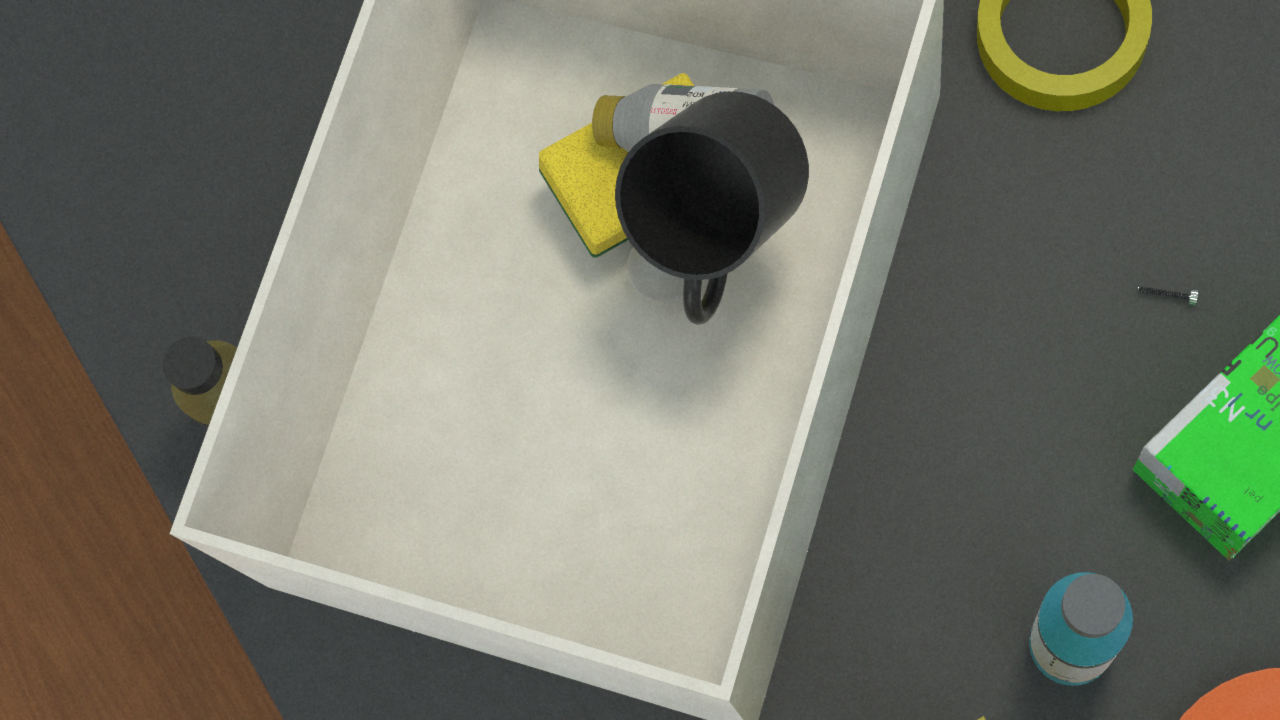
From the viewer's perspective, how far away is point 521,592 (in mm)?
1184

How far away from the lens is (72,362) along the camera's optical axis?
1.961 m

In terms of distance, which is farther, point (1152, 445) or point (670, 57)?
point (670, 57)

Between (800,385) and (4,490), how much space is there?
102.1cm

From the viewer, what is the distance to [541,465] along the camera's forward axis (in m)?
1.203

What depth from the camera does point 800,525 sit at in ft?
3.602

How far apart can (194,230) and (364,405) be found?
0.538ft

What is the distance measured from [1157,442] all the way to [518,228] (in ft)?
1.318

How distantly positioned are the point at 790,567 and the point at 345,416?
0.974 feet

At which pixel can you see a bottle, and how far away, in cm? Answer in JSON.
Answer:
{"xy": [1080, 628], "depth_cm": 100.0}

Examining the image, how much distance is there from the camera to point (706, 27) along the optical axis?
4.042 feet

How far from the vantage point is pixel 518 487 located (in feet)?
3.942

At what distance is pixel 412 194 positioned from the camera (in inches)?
49.45

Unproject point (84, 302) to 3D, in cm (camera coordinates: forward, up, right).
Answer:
(127.2, 3.6, -34.7)

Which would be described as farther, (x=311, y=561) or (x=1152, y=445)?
(x=311, y=561)

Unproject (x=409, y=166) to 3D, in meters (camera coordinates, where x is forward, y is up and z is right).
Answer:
(1.237, 0.117, -0.140)

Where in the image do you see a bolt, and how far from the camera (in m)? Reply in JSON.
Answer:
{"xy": [1189, 297], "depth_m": 1.178}

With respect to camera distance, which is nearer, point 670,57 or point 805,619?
point 805,619

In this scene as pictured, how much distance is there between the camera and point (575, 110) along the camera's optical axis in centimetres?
126.2
